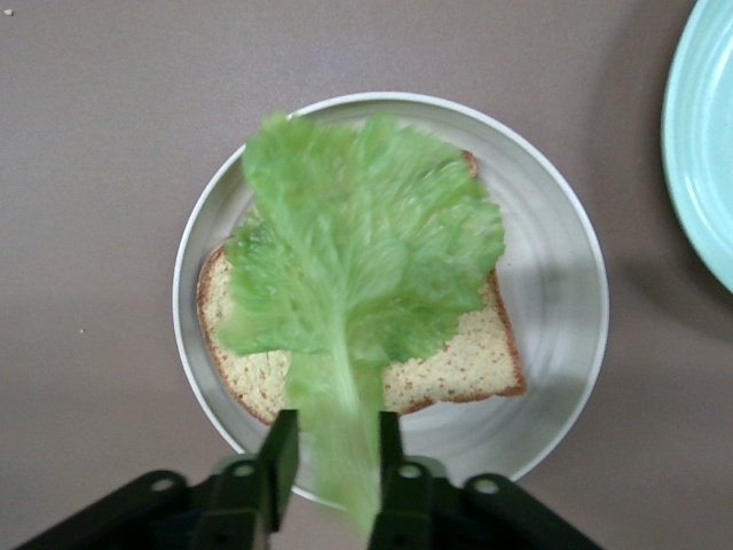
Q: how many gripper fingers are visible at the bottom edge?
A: Two gripper fingers are visible.
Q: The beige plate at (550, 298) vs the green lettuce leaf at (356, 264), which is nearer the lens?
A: the green lettuce leaf
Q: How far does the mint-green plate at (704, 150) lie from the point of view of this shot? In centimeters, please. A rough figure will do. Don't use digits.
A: nineteen centimetres
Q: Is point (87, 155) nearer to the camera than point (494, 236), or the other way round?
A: point (494, 236)
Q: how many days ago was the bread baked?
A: Can't tell from the photo when the bread was baked.
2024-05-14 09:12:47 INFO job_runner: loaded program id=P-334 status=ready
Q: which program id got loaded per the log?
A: P-334
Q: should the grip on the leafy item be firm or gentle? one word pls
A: Gentle
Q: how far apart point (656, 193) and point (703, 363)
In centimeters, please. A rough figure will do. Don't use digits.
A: nine centimetres
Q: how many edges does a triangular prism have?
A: A triangular prism has nine edges.
